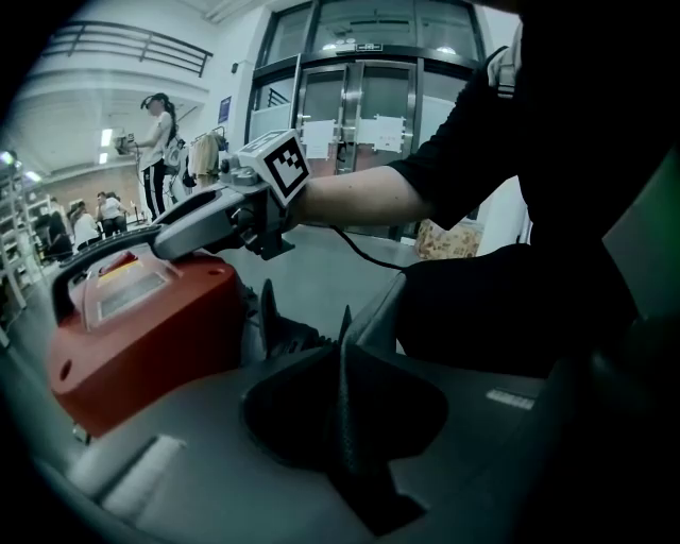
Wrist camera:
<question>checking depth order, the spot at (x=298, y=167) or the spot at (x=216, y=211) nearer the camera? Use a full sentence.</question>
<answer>Of the spot at (x=298, y=167) and the spot at (x=216, y=211), the shallower in depth is the spot at (x=216, y=211).</answer>
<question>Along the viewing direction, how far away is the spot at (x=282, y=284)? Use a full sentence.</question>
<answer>Relative to the camera, the spot at (x=282, y=284) sits at a depth of 34.6 inches.</answer>
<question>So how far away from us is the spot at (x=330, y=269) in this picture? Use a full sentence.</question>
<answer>The spot at (x=330, y=269) is at a depth of 44.1 inches.</answer>
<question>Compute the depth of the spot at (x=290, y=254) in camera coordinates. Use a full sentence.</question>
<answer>The distance between the lens and the spot at (x=290, y=254) is 50.6 inches.</answer>
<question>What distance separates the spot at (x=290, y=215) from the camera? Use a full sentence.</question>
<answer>The camera is separated from the spot at (x=290, y=215) by 9.4 inches.</answer>
